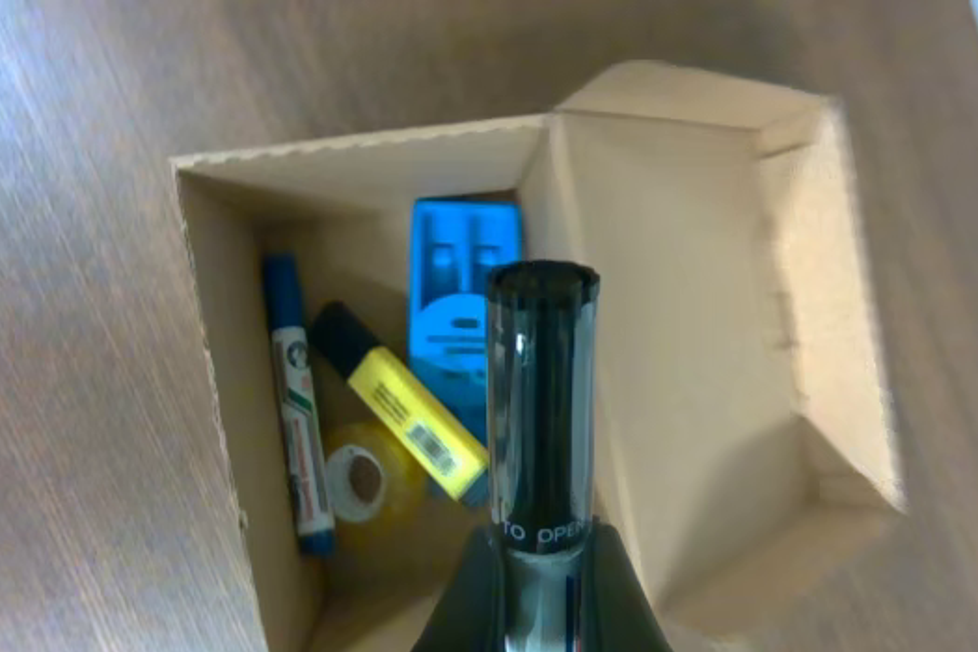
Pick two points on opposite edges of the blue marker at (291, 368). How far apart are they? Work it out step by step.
Physical span ≈ 13.9 cm
Edges: (276, 257), (318, 553)
Span in pixels = √((318 - 276)² + (553 - 257)²) = 299 px
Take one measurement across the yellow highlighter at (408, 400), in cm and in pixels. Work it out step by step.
Physical span ≈ 2.4 cm
Edges: (384, 423), (423, 386)
Span in pixels = √((423 - 384)² + (423 - 386)²) = 54 px
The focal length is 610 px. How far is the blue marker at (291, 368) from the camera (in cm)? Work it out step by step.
Depth = focal length · physical span / span in pixels = 610 · 13.9 / 299 = 28.4 cm
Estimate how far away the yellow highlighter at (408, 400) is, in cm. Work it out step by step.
Depth = focal length · physical span / span in pixels = 610 · 2.4 / 54 = 27.1 cm
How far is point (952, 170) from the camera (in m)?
0.375
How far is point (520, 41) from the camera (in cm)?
32.8
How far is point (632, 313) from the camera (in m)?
0.241
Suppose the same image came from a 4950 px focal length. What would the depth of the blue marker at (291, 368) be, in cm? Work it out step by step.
Depth = focal length · physical span / span in pixels = 4950 · 13.9 / 299 = 230.1 cm
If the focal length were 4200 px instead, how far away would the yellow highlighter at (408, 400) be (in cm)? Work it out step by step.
Depth = focal length · physical span / span in pixels = 4200 · 2.4 / 54 = 186.7 cm
